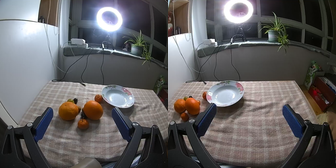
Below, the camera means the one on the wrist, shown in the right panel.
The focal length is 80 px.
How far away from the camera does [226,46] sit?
23.14 inches

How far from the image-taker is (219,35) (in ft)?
3.700

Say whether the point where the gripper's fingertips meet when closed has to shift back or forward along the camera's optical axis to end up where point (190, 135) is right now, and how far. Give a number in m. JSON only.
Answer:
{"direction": "back", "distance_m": 0.090}

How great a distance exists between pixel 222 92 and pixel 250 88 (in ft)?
0.475

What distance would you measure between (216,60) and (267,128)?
0.670m

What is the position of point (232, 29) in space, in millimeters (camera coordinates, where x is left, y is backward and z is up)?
(343, -1145, 975)

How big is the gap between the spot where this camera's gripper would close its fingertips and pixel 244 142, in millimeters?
157

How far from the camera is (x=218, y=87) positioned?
392 millimetres

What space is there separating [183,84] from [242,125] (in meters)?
0.557

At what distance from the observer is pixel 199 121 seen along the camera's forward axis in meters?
0.064

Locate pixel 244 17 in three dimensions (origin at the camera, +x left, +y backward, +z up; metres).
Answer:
(0.062, -0.548, 0.614)

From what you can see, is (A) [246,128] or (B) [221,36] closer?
(A) [246,128]

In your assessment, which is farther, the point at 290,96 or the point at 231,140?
the point at 290,96

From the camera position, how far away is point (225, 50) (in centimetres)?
60.8

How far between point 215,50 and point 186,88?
39.9cm

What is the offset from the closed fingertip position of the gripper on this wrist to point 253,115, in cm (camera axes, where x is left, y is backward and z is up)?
(-0.9, -15.0, -8.6)

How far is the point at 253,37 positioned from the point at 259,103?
1.282 m

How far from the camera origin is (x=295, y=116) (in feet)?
0.245

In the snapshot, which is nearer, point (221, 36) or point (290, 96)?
point (290, 96)

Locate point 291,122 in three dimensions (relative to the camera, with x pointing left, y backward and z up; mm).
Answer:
(-48, -78, -45)

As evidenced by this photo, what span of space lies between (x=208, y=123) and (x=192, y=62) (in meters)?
0.775

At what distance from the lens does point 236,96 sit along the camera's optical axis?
1.145 feet

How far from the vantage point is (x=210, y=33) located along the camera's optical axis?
947mm

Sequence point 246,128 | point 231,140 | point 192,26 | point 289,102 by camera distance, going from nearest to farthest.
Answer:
point 231,140, point 246,128, point 289,102, point 192,26

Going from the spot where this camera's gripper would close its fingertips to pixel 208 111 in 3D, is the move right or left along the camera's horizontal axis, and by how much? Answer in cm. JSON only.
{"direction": "left", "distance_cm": 4.8}

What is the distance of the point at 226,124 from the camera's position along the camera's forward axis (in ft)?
0.788

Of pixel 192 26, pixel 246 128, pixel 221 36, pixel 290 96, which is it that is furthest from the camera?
pixel 221 36
